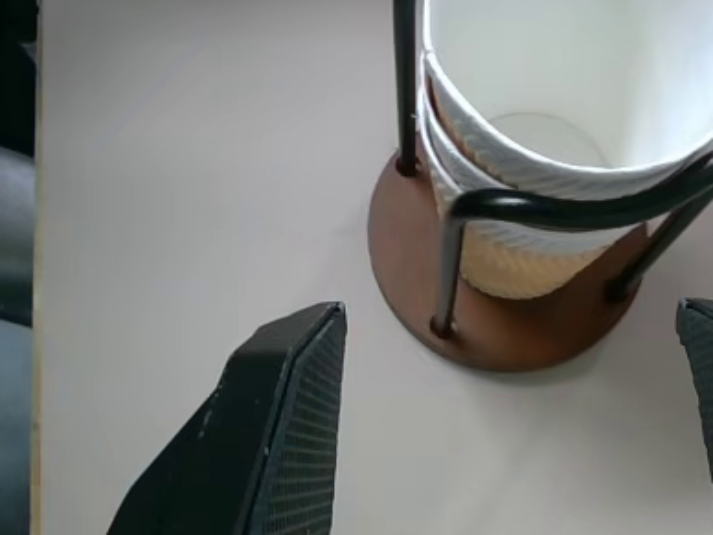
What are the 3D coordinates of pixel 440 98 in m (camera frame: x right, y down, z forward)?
(0.019, -0.038, 0.161)

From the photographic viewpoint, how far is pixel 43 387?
0.267 meters

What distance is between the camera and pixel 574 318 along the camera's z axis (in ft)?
0.815

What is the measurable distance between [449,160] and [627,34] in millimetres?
67

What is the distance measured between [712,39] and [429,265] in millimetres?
128

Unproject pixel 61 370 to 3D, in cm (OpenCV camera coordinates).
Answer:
(-10.3, 3.6, 26.8)

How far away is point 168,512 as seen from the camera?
0.216ft

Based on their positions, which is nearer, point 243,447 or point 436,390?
point 243,447

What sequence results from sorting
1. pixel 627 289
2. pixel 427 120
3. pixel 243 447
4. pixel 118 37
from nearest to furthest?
pixel 243 447 → pixel 427 120 → pixel 627 289 → pixel 118 37

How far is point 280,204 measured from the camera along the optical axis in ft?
0.933

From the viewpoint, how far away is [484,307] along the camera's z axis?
25.0 centimetres

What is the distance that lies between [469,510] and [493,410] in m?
0.035

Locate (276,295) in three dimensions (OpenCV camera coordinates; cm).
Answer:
(-2.9, 1.0, 27.3)

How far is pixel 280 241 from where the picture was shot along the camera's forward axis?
0.280m

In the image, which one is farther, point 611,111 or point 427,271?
point 427,271

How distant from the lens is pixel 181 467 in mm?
70

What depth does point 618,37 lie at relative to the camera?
195 millimetres

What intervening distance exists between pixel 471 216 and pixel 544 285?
8.1 centimetres

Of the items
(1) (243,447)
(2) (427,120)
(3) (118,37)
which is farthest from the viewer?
(3) (118,37)

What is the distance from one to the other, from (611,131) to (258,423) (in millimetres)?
180

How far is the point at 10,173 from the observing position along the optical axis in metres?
0.448

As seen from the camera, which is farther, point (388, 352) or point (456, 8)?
point (388, 352)
